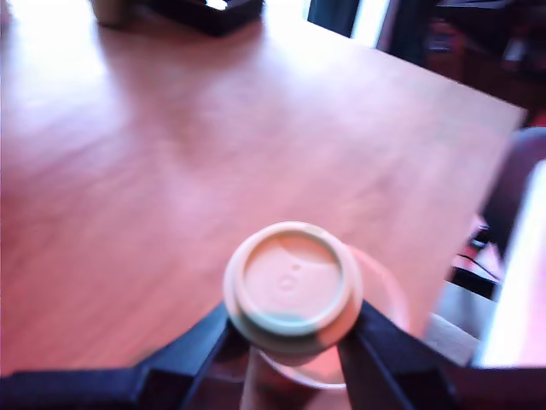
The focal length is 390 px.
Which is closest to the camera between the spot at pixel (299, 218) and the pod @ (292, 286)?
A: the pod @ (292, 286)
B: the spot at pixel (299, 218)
A
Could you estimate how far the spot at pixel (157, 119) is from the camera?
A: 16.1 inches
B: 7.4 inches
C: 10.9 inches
A
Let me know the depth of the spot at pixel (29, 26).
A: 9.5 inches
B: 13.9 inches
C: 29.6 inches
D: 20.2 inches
D
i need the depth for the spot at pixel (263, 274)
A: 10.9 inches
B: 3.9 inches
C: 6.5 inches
B
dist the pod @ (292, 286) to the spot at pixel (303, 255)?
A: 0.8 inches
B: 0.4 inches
B
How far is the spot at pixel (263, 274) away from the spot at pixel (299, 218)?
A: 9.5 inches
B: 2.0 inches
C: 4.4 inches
A
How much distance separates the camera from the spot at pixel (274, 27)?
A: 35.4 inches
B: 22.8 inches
B
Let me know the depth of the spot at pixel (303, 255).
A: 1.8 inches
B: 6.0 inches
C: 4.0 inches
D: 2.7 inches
C
